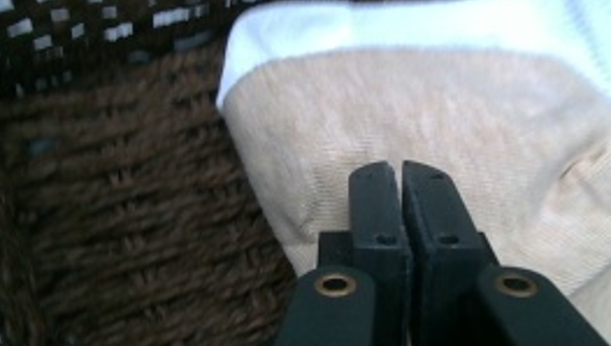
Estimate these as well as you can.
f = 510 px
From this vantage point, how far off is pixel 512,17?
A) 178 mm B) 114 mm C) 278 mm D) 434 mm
A) 178 mm
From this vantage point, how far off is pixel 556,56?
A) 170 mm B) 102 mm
A) 170 mm
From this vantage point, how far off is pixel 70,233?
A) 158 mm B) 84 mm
A) 158 mm
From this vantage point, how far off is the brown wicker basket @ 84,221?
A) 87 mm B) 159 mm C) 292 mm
B) 159 mm
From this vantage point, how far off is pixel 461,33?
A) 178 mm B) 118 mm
A) 178 mm
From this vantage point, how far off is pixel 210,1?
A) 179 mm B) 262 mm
A) 179 mm
